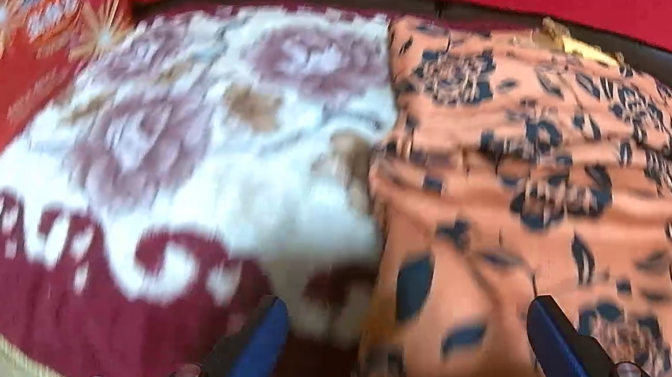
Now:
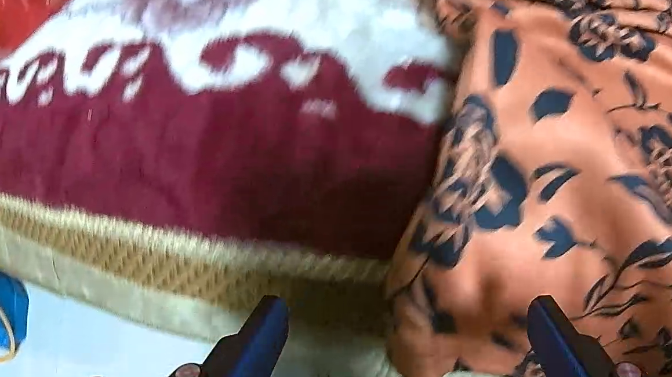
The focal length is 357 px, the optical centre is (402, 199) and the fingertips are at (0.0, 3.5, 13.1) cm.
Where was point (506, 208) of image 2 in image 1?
out of view
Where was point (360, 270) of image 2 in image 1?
out of view
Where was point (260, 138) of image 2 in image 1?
[192, 351]
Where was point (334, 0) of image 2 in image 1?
[260, 182]
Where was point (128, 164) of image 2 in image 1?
[86, 353]
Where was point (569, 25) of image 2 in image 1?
[511, 195]
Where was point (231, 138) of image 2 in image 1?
[167, 348]
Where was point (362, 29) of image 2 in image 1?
[288, 220]
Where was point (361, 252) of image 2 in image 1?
out of view
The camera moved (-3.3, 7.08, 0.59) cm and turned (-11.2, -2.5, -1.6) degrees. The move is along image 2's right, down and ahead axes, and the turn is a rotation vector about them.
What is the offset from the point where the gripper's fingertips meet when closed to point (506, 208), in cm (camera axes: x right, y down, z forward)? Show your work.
Same point in image 1: out of view, so can't triangulate
Depth ≈ 14.3 cm
Right of the camera = (x − centre x) × depth / focal length = (506 − 402) × 14.3 / 357 = 4.2 cm
Down from the camera = (y − centre y) × depth / focal length = (208 − 199) × 14.3 / 357 = 0.4 cm
From the fingertips = (right, down, depth) − fingertips = (4.2, 0.4, 14.3) − (0.0, 3.5, 13.1) = (4.2, -3.1, 1.2) cm
Would closing now pinch that exact spot? no
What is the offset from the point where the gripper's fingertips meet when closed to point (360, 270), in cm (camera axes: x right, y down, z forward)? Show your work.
Same point in image 1: out of view, so can't triangulate
Depth ≈ 14.6 cm
Right of the camera = (x − centre x) × depth / focal length = (360 − 402) × 14.6 / 357 = -1.7 cm
Down from the camera = (y − centre y) × depth / focal length = (270 − 199) × 14.6 / 357 = 2.9 cm
From the fingertips = (right, down, depth) − fingertips = (-1.7, 2.9, 14.6) − (0.0, 3.5, 13.1) = (-1.7, -0.6, 1.5) cm
Would closing now pinch that exact spot? no
